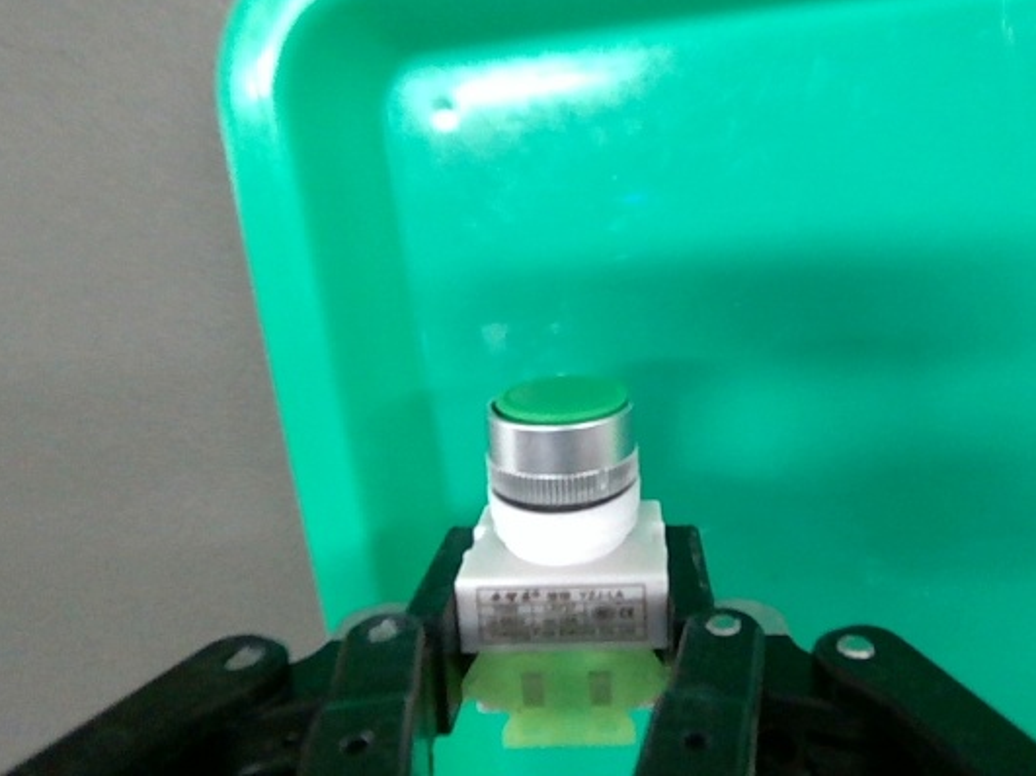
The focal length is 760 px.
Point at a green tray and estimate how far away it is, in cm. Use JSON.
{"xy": [836, 143], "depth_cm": 17.6}
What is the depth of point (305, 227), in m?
0.158
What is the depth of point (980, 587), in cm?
19.6
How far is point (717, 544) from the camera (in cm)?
19.7
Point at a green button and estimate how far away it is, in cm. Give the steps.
Pixel: (558, 400)
Edge pixels: (496, 400), (627, 400)
Span in pixels = 627 - 496 = 131 px
Real span ~ 2.4 cm
Distance = focal length * real span / span in pixels = 760 * 2.4 / 131 = 13.9 cm
